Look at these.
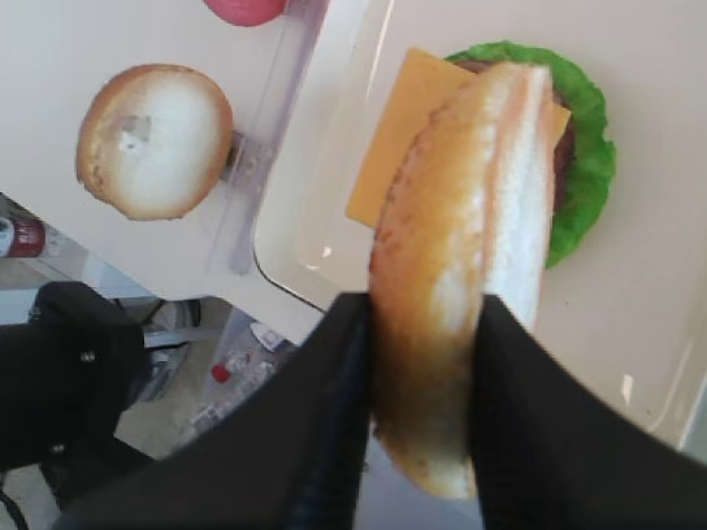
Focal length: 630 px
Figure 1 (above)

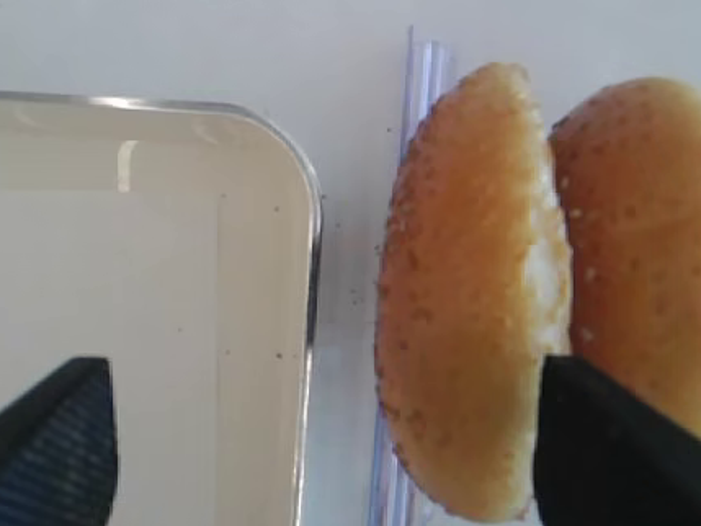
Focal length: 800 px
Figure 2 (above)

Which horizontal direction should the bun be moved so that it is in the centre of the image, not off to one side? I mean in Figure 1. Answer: Right
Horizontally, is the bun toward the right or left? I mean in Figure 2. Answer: Right
